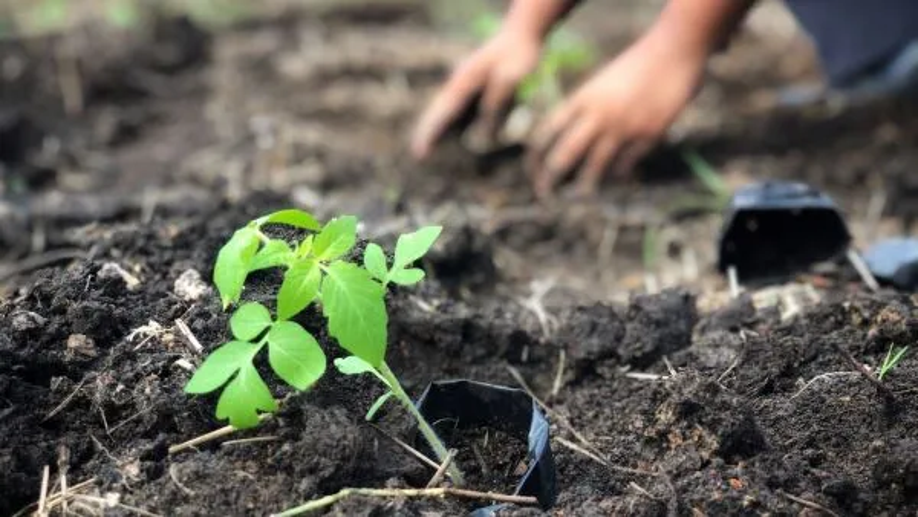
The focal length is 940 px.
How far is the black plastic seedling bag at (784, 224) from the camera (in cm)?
60.5
